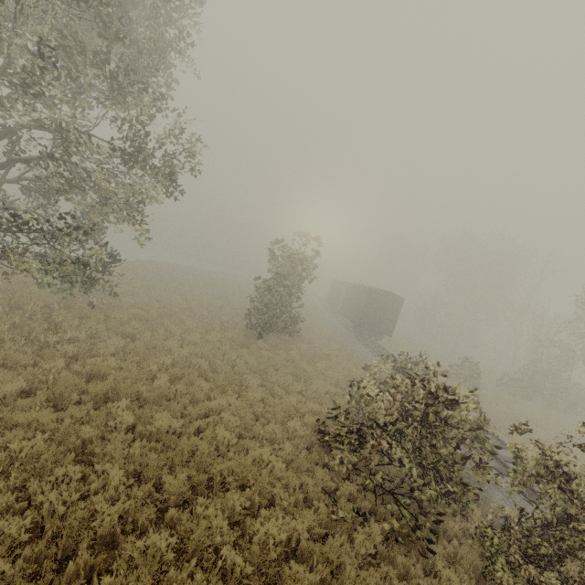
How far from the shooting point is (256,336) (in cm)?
1756

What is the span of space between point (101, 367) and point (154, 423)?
2.95 m

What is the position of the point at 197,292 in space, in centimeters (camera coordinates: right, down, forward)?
(-891, -4, 2755)

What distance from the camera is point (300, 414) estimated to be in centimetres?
1032

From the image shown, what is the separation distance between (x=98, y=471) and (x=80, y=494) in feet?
1.95

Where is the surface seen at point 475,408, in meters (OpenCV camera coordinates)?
(3.69, 2.33, 5.89)

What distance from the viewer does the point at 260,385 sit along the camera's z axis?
12391mm

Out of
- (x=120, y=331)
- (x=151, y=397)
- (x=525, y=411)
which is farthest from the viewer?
(x=525, y=411)

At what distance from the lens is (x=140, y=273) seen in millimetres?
27719

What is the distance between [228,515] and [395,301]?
23.3 meters

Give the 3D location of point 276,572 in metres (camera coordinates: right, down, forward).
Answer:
(-0.25, 4.40, 4.60)

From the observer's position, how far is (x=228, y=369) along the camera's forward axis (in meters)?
11.6

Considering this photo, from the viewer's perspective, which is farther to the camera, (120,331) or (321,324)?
(321,324)

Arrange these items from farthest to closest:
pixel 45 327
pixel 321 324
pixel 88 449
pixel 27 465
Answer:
pixel 321 324
pixel 45 327
pixel 88 449
pixel 27 465

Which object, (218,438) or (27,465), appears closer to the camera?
(27,465)

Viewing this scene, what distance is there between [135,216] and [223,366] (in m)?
6.20

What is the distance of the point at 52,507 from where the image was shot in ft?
14.8

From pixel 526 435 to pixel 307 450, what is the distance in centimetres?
1338

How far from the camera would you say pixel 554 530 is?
16.2 ft

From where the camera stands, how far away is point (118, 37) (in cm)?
681

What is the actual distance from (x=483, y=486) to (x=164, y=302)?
60.3 ft

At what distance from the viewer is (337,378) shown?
1563cm

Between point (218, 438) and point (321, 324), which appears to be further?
point (321, 324)
